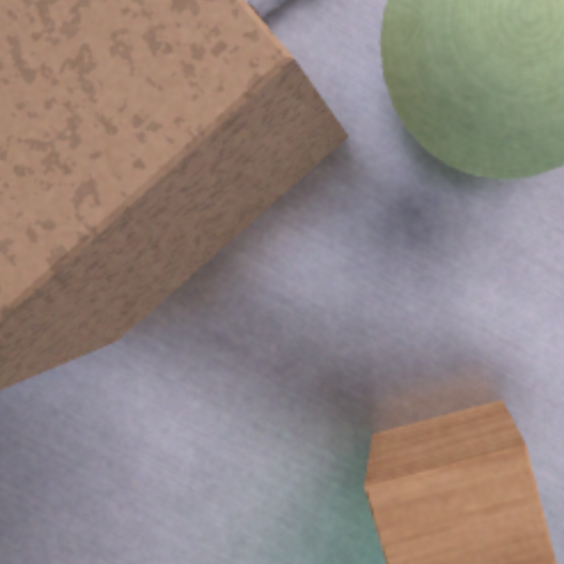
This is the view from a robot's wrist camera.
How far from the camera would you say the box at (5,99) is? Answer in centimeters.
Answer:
10.4cm
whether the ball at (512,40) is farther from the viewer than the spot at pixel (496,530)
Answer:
No
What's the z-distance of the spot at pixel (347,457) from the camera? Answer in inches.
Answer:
7.7in
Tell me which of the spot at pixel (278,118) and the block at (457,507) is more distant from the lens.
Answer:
The block at (457,507)
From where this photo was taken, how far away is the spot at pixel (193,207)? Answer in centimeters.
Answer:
13.1cm
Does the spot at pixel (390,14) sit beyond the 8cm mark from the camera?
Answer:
Yes
